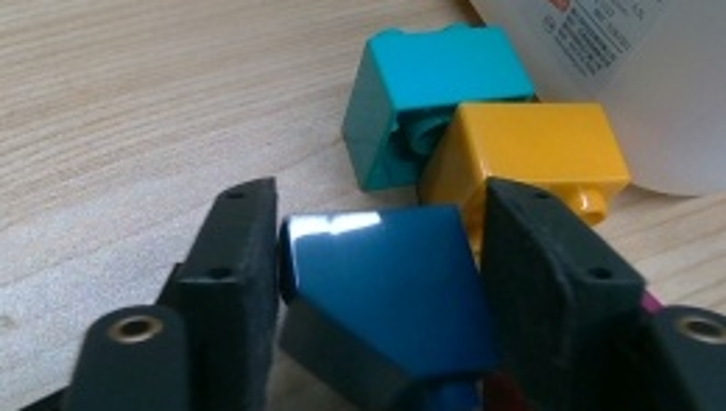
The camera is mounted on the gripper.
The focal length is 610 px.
Prompt: Depth to the yellow brick seen at (531, 155), please. [cm] Reply in plain English.
Response: The yellow brick seen at (531, 155) lies at roughly 11.8cm from the camera.

Prompt: The dark blue block seen at (386, 311) — depth? [cm] Reply in plain English.
Response: The dark blue block seen at (386, 311) lies at roughly 8.6cm from the camera.

Prompt: What is the true 3D distance from the yellow brick seen at (531, 155) to the dark blue block seen at (386, 311)? [cm] Reply in plain English.
Response: The 3D distance between the yellow brick seen at (531, 155) and the dark blue block seen at (386, 311) comes to 5.0cm.

Prompt: Between the spot at (344, 244) and the teal brick seen at (434, 90), which is nearer the lens? Reply in plain English.
Response: Of the teal brick seen at (434, 90) and the spot at (344, 244), the shallower in depth is the spot at (344, 244).

